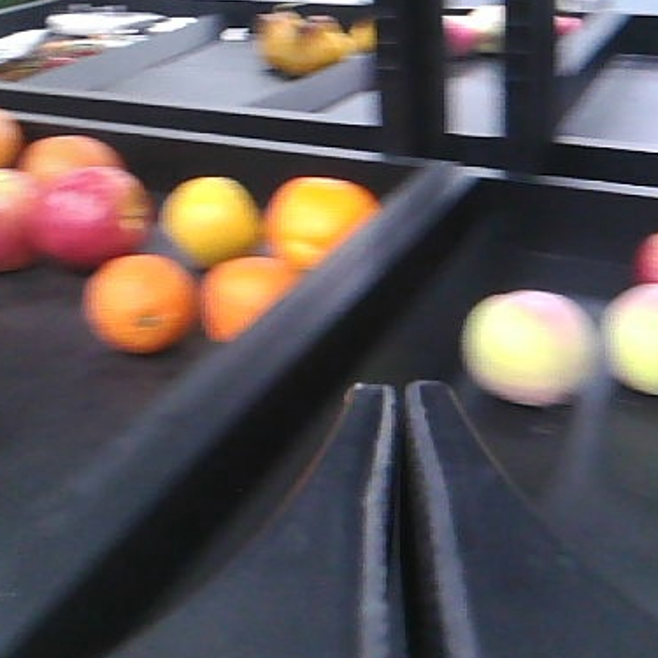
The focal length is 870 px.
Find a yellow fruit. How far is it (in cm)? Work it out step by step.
Position in the image: (211, 216)
Edges: (182, 250), (244, 188)
Span in pixels = sqrt((244 - 182)^2 + (250 - 188)^2) = 88 px
Physical span ≈ 7.8 cm
Distance = focal length * physical span / span in pixels = 870 * 7.8 / 88 = 77.1 cm
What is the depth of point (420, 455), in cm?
9.7
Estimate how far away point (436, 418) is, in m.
0.10
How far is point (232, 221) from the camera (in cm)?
77.0
